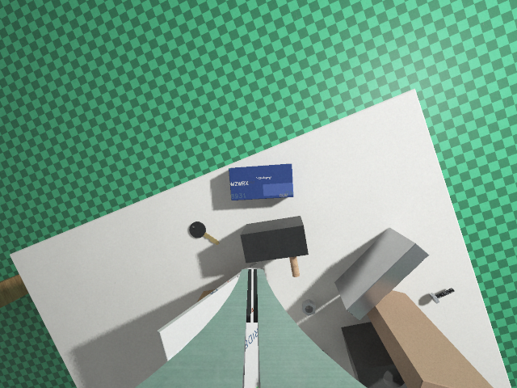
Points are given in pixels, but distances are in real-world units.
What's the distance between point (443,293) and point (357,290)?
15 centimetres.
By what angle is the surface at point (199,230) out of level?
1 deg.
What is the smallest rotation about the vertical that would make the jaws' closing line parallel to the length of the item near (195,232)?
23 deg.
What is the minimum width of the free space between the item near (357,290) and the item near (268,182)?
14 centimetres.
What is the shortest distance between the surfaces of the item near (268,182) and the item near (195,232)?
7 centimetres.
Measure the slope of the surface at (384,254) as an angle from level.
90 deg.
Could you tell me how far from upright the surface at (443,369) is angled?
0 deg.
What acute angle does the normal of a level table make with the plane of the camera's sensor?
81 deg.
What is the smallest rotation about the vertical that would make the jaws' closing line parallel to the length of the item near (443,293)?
32 deg.
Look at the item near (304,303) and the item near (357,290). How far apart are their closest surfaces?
5 centimetres.
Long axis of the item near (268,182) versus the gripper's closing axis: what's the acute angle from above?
5 deg.
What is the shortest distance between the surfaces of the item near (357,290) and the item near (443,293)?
9 centimetres.
